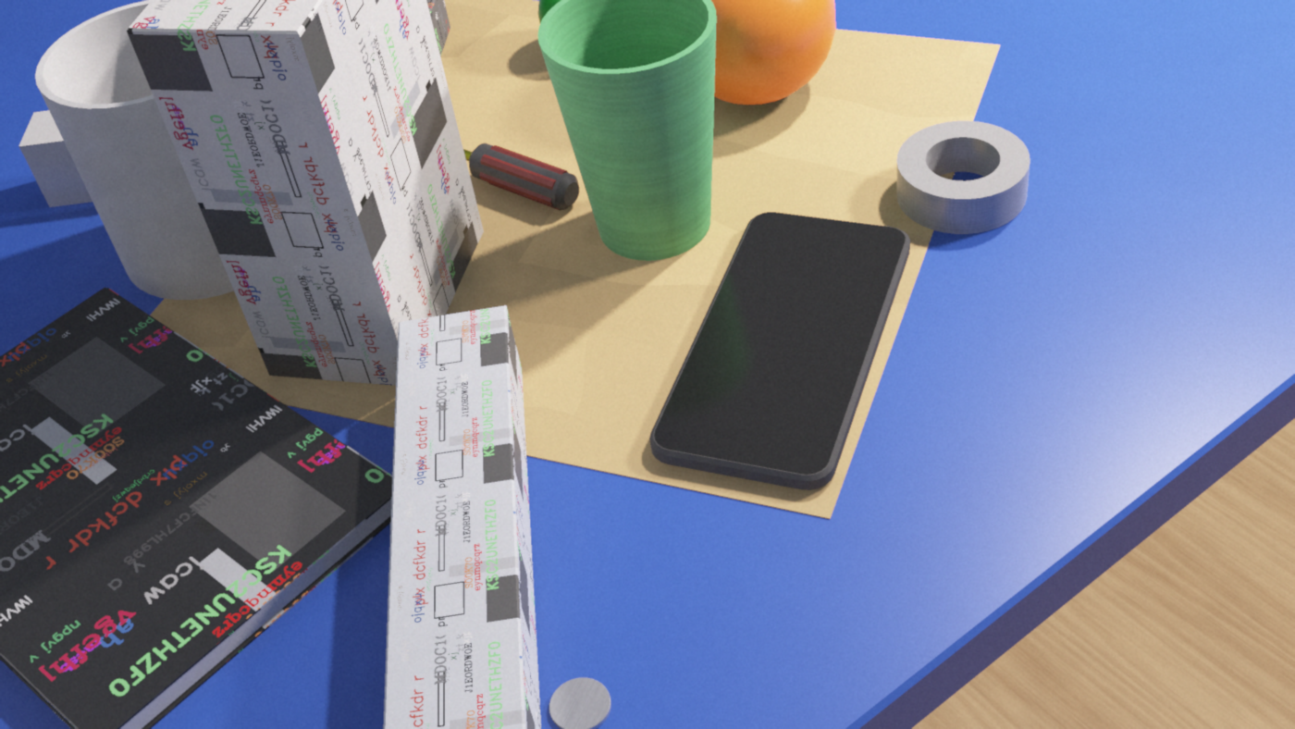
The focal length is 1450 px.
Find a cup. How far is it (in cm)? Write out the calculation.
Pixel: (638, 116)
Opposite edges: (566, 130), (712, 130)
Size in the image = 712 - 566 = 146 px
True size ≈ 6.0 cm
Depth = focal length * true size / size in the image = 1450 * 6.0 / 146 = 59.6 cm
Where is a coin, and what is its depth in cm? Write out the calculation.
Pixel: (580, 704)
Opposite edges: (549, 703), (610, 703)
Size in the image = 610 - 549 = 61 px
True size ≈ 2.0 cm
Depth = focal length * true size / size in the image = 1450 * 2.0 / 61 = 47.5 cm
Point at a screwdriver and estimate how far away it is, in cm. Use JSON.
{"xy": [524, 176], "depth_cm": 66.3}
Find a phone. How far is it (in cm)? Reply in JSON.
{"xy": [783, 352], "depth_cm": 57.3}
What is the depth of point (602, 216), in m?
0.627
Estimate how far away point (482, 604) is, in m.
0.465
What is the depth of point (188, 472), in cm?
55.9
